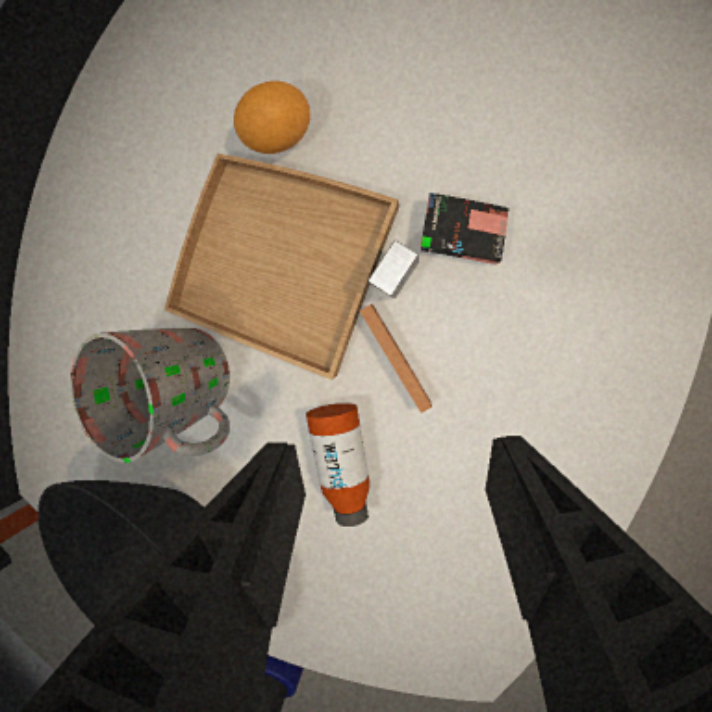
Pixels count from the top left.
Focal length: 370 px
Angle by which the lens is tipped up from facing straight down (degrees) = 12°
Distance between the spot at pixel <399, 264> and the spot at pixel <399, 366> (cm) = 8.3 cm
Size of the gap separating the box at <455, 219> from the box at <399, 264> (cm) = 0.9 cm
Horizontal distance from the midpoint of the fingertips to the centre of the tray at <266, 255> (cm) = 14.6 cm
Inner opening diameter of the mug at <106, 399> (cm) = 8.9 cm
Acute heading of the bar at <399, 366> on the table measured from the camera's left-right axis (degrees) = 58°
